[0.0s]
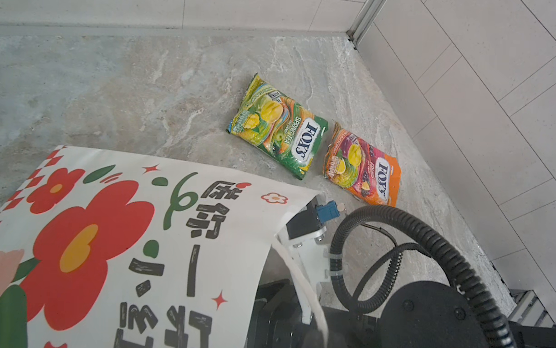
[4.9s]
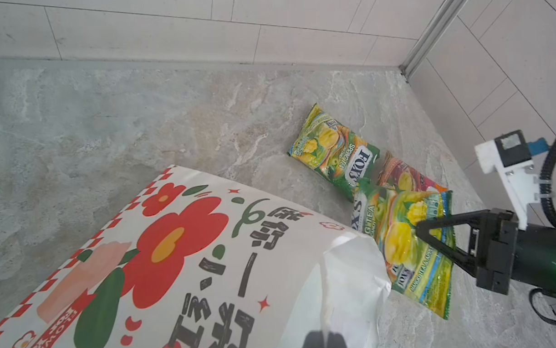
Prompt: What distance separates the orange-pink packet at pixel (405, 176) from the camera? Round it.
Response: 56 cm

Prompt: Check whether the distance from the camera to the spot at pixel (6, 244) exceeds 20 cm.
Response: yes

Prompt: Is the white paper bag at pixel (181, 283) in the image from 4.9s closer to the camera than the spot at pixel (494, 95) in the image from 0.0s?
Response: yes

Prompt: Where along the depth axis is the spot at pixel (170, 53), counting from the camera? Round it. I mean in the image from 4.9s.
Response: 61 cm

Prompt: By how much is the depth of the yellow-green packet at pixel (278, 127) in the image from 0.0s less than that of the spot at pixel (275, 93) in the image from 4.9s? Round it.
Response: 9 cm

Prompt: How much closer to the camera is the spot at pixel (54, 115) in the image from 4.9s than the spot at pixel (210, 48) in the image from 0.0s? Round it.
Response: 10 cm

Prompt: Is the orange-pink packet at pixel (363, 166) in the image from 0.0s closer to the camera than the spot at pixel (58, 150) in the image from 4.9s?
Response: no

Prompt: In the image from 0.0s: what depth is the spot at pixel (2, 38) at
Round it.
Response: 46 cm

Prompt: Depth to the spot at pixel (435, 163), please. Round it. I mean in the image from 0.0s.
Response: 70 cm

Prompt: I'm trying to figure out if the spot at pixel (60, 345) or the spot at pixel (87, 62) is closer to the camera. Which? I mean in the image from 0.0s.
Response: the spot at pixel (60, 345)

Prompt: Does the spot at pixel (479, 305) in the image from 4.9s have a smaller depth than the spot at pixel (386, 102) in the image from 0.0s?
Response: yes

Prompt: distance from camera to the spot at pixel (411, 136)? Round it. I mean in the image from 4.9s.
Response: 67 cm

